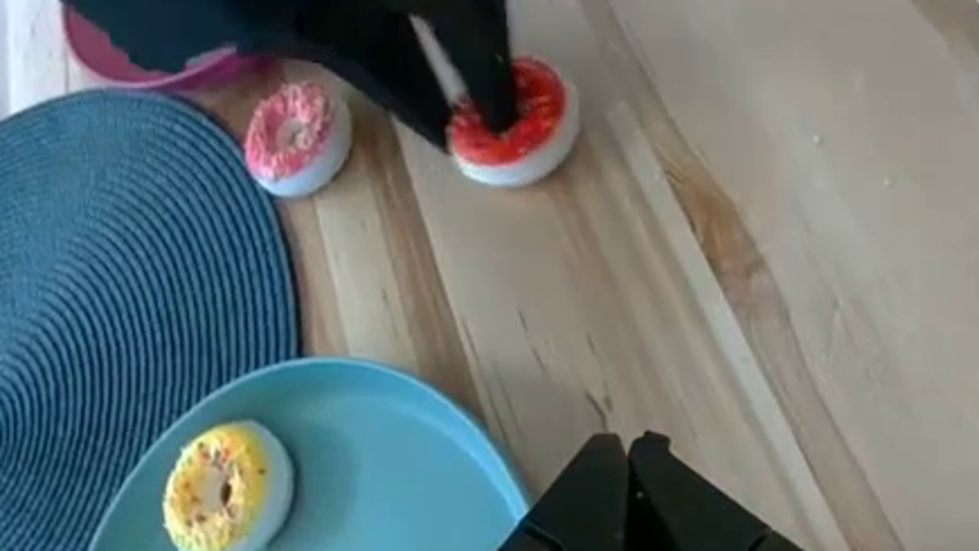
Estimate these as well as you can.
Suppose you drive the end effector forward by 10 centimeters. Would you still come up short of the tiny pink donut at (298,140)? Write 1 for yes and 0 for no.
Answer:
1
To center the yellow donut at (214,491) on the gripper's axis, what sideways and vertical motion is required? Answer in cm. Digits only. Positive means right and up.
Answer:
[-13.1, -7.6]
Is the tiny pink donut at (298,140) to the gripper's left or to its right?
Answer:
left
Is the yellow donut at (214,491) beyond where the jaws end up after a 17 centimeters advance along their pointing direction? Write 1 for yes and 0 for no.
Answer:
0
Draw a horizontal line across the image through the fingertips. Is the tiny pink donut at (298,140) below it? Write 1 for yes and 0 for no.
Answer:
0
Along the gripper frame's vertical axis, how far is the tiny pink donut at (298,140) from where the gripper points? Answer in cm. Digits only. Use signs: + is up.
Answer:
3.4
